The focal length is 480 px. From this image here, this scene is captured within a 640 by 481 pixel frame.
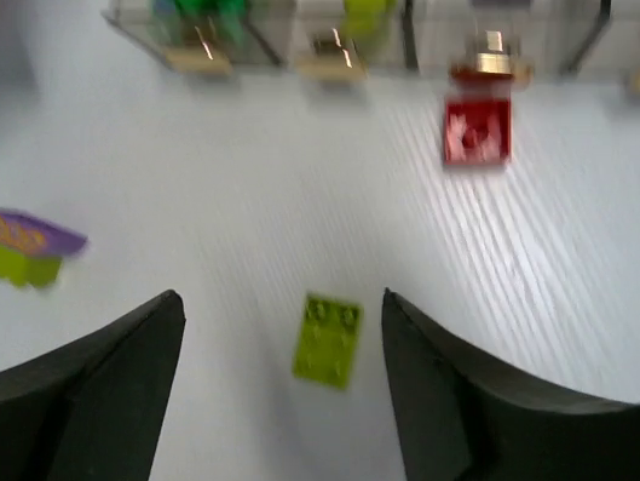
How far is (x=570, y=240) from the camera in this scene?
250 mm

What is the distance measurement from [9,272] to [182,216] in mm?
120

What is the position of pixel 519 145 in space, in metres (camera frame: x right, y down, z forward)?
(0.107, -0.051, 0.258)

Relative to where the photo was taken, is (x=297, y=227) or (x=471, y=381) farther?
(x=297, y=227)

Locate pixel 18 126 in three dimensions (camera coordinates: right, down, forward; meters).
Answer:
(-0.225, -0.085, 0.343)

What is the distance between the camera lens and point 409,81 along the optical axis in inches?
10.82

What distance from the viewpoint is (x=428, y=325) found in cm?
11.5

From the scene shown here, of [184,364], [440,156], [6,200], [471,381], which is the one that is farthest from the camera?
[6,200]

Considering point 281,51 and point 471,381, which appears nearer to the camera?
point 471,381

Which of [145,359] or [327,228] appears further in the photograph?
[327,228]

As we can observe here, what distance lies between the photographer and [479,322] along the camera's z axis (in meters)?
0.257

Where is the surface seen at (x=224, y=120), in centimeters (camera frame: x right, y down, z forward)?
(-6.1, -7.6, 30.2)

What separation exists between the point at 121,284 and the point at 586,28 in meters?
0.294

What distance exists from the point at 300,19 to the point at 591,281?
0.640 ft

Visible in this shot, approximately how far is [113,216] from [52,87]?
0.363ft

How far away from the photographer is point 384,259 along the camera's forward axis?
27.2 cm

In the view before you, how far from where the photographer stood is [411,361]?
10.8cm

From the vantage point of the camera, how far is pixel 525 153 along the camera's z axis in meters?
0.257

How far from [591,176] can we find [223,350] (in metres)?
0.229

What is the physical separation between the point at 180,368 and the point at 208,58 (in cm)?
18.8

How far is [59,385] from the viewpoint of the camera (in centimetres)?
7.5

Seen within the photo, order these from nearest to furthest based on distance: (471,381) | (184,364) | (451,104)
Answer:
(471,381), (451,104), (184,364)

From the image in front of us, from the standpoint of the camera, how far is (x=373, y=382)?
10.58 inches
